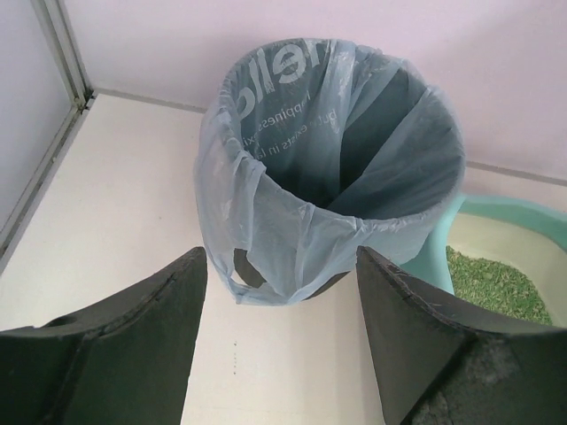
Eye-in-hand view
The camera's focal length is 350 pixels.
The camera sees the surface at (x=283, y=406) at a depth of 0.42m.
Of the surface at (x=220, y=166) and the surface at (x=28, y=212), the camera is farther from the surface at (x=28, y=212).
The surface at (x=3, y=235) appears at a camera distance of 0.47m.
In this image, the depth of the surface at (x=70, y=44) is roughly 0.56m.
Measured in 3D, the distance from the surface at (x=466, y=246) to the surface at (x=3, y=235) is 0.71m.
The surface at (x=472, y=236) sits 0.57m from the camera.
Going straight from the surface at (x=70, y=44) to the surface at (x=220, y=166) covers 0.49m.
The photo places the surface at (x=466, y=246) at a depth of 0.59m.
